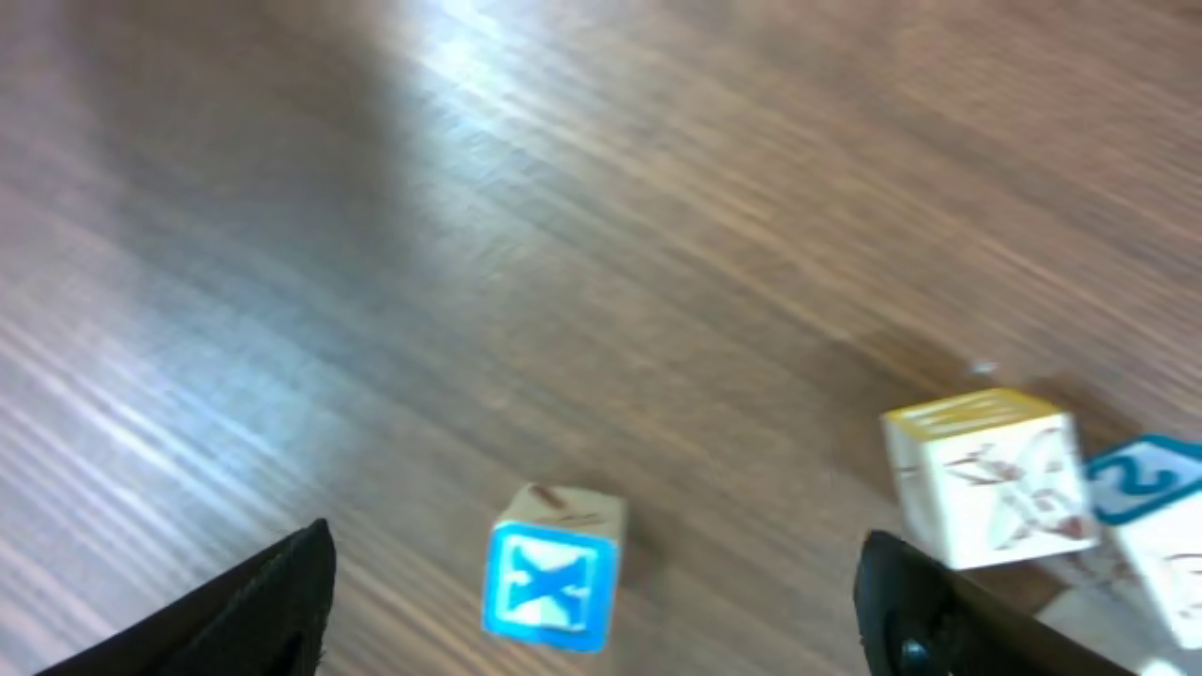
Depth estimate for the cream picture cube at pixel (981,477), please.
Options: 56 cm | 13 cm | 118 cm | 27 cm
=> 13 cm
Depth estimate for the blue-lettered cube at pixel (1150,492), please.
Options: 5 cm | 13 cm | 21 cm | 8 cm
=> 13 cm
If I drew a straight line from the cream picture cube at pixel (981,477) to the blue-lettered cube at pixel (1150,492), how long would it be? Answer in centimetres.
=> 4 cm.
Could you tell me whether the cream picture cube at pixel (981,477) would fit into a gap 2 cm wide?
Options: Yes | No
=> No
